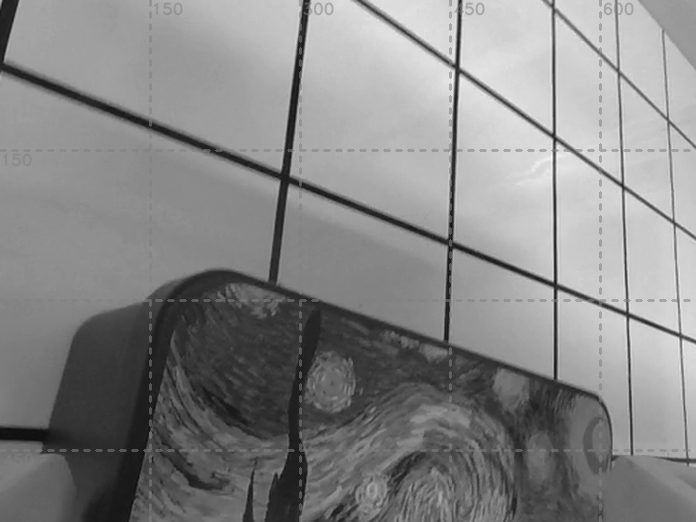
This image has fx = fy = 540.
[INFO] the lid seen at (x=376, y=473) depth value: 121 millimetres.
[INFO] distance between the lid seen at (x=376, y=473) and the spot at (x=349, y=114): 164 millimetres.
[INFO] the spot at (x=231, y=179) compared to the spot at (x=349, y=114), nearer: The spot at (x=231, y=179).
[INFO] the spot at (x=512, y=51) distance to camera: 341 millimetres.
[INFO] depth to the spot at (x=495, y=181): 307 millimetres.
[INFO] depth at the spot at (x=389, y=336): 130 millimetres.
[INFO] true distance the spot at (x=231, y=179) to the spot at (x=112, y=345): 93 millimetres.
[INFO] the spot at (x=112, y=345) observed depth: 117 millimetres.
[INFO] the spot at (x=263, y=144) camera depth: 207 millimetres.
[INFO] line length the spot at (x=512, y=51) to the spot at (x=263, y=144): 207 millimetres.
